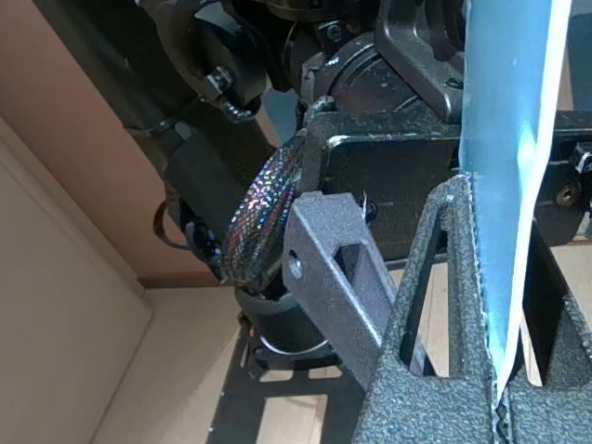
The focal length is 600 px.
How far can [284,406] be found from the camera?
1.760ft

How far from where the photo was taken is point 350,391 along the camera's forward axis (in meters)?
0.52

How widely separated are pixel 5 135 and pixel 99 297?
1.155 ft

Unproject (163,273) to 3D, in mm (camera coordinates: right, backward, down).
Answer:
(-286, -1409, 115)

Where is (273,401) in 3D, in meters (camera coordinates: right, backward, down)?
(-0.018, -0.543, 0.159)

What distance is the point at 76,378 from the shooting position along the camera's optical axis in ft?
4.00

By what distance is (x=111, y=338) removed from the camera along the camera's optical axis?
131.1cm

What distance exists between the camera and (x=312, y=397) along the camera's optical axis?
534 mm

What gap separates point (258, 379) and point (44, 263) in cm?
74.0

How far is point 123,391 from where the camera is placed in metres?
1.34

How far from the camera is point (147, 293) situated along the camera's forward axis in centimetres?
150.4

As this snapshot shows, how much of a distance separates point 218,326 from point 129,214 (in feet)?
0.97

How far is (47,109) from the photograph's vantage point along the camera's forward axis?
1.11m
